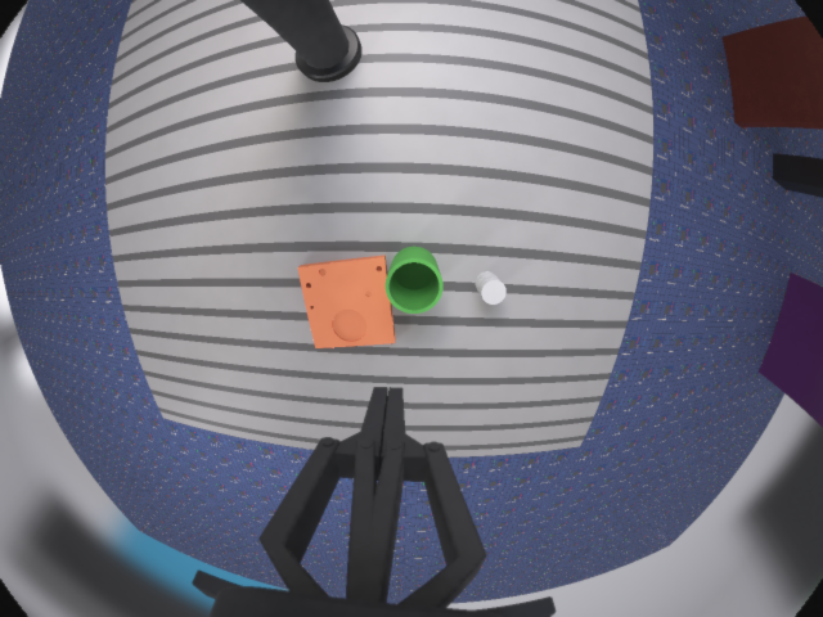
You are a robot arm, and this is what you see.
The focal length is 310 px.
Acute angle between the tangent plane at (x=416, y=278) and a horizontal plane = 0°
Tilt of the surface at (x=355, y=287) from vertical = 90°
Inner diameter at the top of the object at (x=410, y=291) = 2.2 inches
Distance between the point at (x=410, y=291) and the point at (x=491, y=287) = 4.4 inches
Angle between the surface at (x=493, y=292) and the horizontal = 0°
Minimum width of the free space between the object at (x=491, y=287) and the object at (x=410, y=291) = 2.2 inches
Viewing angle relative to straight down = 21°
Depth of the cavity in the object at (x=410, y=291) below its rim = 3.0 inches
